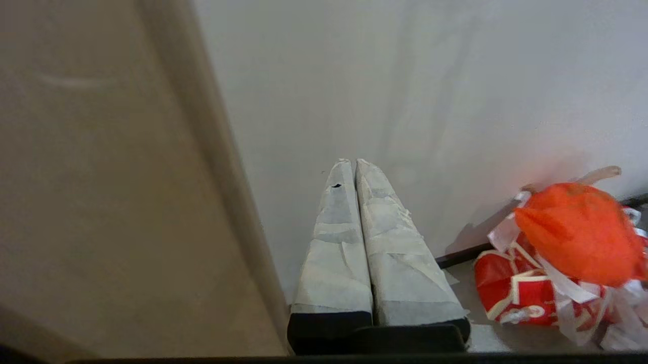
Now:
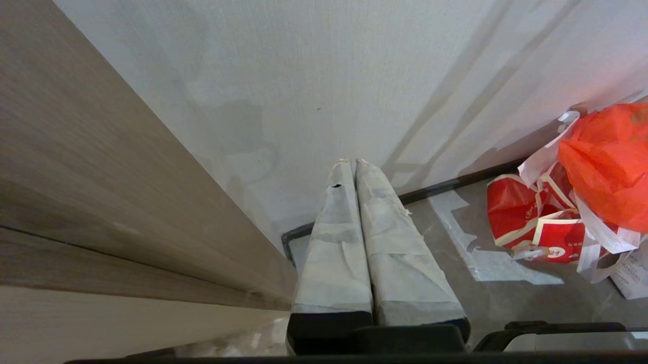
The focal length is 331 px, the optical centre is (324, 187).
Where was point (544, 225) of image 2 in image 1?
[519, 283]
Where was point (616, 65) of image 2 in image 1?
[542, 153]
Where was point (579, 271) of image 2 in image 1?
[562, 331]
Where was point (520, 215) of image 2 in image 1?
[503, 286]
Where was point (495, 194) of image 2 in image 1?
[480, 271]
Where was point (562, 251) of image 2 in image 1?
[541, 309]
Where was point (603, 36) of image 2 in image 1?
[518, 129]
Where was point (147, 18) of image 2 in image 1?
[227, 101]
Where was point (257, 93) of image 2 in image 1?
[281, 154]
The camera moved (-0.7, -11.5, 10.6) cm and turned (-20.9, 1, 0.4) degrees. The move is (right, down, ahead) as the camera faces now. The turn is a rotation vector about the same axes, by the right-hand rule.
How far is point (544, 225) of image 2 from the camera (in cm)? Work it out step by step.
Same point in image 1: (519, 283)
Lens distortion: small
With the camera's turn undone = (519, 283) rotated by (20.9, -1, -0.4) degrees = (505, 158)
Shift in y = 158 - 225 = -67 px
Pixels from centre = 158 - 187 = -29 px
Depth = (focal length * move down - pixels from centre * move ahead) / shift = (331 * (-11.5) - (-29) * 10.6) / (-67) = (-3806.5 - (-307.4)) / (-67) = -3499.1 / (-67) = 52.2 cm
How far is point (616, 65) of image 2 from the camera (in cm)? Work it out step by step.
Same point in image 1: (542, 153)
Lens distortion: small
With the camera's turn undone = (542, 153) rotated by (20.9, -1, -0.4) degrees = (557, 20)
Shift in x = 557 - 616 = -59 px
Pixels from centre = 557 - 324 = 233 px
Depth = (focal length * move right - pixels from centre * move ahead) / shift = (331 * (-0.7) - 233 * 10.6) / (-59) = (-231.7 - 2469.8) / (-59) = -2701.5 / (-59) = 45.8 cm
